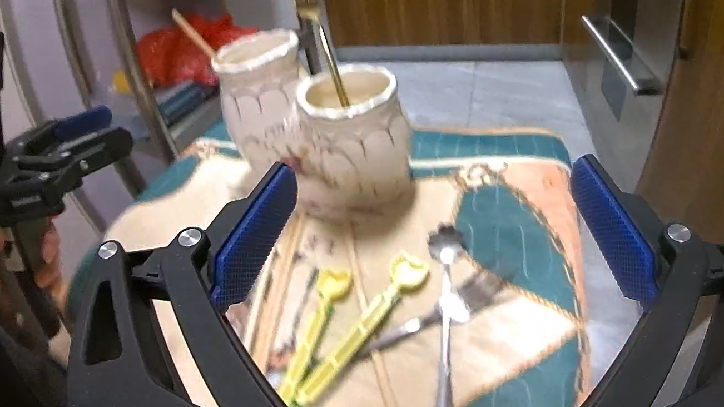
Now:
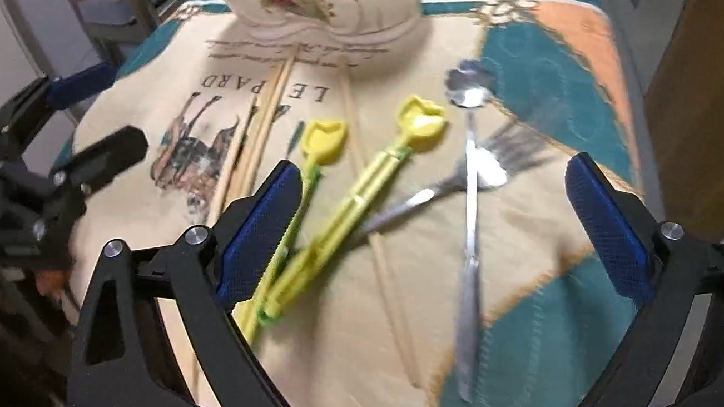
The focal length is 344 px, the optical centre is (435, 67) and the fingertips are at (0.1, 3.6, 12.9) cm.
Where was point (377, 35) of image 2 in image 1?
[373, 200]
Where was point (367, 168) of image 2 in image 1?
[369, 307]
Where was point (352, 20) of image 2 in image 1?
[353, 191]
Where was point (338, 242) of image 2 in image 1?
[349, 357]
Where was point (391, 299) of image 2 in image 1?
[387, 395]
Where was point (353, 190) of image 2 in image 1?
[359, 322]
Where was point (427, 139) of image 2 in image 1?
[413, 287]
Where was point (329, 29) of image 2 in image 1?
[334, 193]
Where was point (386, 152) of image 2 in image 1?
[382, 296]
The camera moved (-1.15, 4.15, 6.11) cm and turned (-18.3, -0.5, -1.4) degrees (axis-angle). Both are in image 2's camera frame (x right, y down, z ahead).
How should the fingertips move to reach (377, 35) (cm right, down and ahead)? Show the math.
Match in image 1: (373, 200)
Lens distortion: too large to triangulate
Depth by eye: about 22.8 cm
Right of the camera = (x - centre x) * depth / focal length = (377 - 435) * 22.8 / 344 = -3.8 cm
Down from the camera = (y - centre y) * depth / focal length = (35 - 67) * 22.8 / 344 = -2.1 cm
From the fingertips = (right, down, depth) - fingertips = (-3.8, -2.1, 22.8) - (0.1, 3.6, 12.9) = (-3.9, -5.7, 9.9) cm
Between the fingers? no
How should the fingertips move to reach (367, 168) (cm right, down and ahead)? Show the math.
Match in image 1: (369, 307)
Lens distortion: too large to triangulate
Depth by eye: about 15.0 cm
Right of the camera: about -3.1 cm
Down from the camera: about 4.6 cm
From the fingertips = (right, down, depth) - fingertips = (-3.1, 4.6, 15.0) - (0.1, 3.6, 12.9) = (-3.2, 1.0, 2.1) cm
Between the fingers? no
